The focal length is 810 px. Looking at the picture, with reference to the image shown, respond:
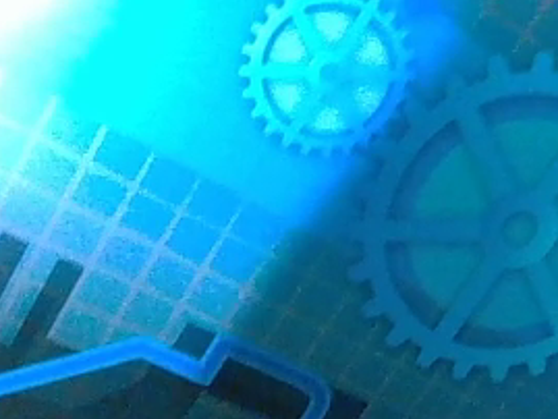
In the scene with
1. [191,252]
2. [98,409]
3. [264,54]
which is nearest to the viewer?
[264,54]

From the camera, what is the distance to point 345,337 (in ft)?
2.185

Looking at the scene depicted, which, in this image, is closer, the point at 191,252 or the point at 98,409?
the point at 191,252

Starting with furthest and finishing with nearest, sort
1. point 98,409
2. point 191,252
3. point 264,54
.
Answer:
point 98,409
point 191,252
point 264,54

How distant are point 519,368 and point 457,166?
0.664ft

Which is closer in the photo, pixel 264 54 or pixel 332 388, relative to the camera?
pixel 264 54

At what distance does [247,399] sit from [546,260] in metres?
0.277

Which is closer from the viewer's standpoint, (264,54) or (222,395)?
(264,54)

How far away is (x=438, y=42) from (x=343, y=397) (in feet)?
1.006

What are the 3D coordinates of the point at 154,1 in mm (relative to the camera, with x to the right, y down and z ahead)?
(-81, -138, 561)

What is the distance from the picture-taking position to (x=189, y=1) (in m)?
0.562

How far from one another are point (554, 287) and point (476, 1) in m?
0.252

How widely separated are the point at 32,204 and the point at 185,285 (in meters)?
0.125

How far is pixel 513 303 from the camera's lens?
669 mm

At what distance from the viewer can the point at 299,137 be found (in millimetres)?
602

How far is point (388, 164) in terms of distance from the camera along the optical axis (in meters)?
0.615

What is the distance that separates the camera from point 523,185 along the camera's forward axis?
631 millimetres

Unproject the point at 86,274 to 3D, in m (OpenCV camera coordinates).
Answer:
(-0.142, 0.050, 0.627)

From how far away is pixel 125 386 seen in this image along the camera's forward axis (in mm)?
664

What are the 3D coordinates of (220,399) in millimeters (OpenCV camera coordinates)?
(-47, 158, 676)

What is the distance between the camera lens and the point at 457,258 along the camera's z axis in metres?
0.649

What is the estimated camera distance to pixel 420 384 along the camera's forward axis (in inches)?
27.13

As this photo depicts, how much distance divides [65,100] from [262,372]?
0.263 metres
